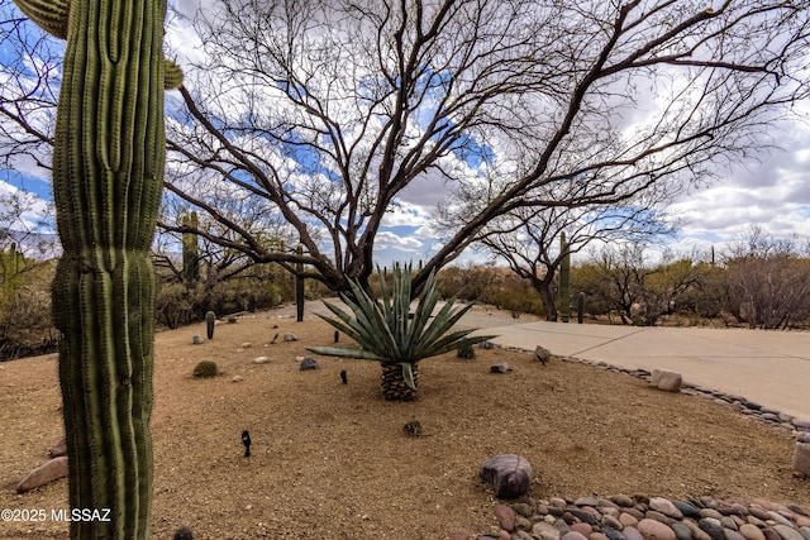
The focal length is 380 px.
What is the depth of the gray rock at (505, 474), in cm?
189.2
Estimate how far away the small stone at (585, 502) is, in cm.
180.3
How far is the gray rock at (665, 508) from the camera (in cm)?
175.4
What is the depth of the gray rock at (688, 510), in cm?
174.3
